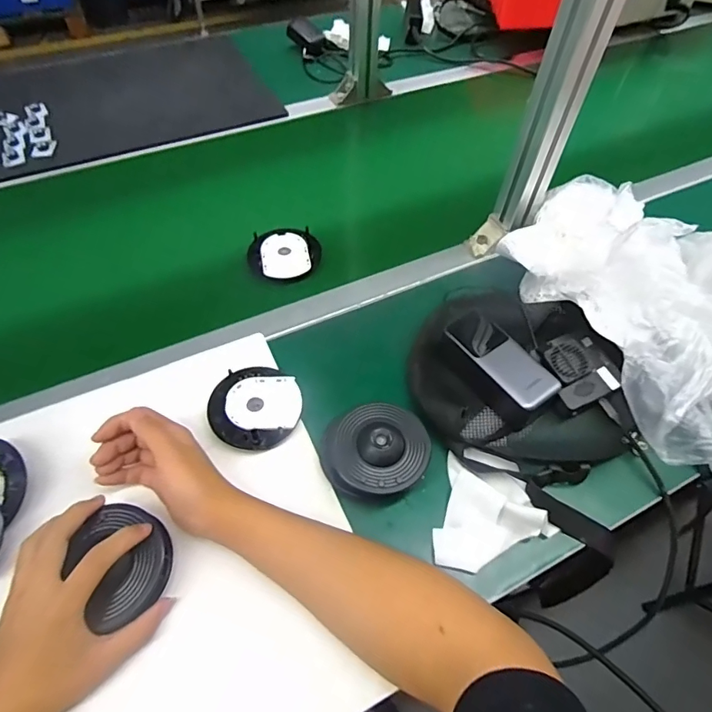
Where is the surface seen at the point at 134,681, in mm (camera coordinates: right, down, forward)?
(-174, 257, 373)

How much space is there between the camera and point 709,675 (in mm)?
991

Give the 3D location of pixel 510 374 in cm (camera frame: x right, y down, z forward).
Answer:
(15.6, 1.8, 47.7)

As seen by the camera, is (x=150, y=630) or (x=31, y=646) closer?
(x=31, y=646)

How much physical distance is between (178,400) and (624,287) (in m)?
0.46

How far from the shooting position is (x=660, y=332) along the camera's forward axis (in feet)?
1.45

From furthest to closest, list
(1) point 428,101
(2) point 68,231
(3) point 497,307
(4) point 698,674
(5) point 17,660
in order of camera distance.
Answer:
(4) point 698,674
(1) point 428,101
(2) point 68,231
(3) point 497,307
(5) point 17,660

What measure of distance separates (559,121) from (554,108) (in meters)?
0.01

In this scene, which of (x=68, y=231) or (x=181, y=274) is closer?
(x=68, y=231)

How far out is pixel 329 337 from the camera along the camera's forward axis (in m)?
0.57

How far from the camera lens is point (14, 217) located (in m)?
0.74

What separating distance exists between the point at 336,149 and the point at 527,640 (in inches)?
32.79

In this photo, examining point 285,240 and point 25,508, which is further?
point 285,240

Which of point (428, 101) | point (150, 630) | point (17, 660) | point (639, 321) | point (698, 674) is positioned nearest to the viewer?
point (17, 660)

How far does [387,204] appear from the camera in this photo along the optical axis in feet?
3.19

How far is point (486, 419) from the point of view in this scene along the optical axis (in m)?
0.50

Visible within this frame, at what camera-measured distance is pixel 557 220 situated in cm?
58.4

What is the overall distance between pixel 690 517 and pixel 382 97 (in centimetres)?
111.9

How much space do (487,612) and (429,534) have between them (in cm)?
8.1

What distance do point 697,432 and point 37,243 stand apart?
93.7 centimetres

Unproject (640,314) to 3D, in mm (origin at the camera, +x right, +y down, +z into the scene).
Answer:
(267, -39, 444)

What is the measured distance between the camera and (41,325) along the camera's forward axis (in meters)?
0.85

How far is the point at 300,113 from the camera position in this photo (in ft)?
2.73
